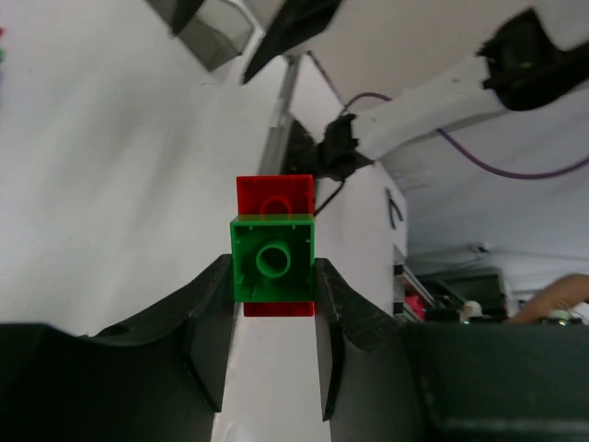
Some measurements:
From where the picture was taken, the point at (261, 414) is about 0.477 m away.
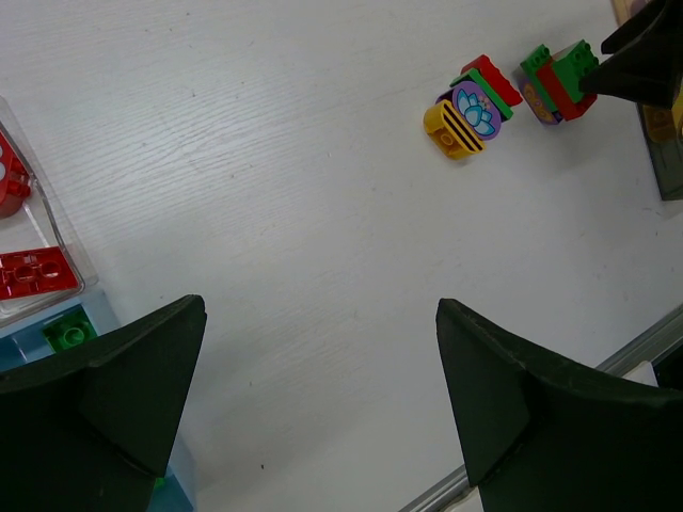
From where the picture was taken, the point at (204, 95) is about 0.352 m away.
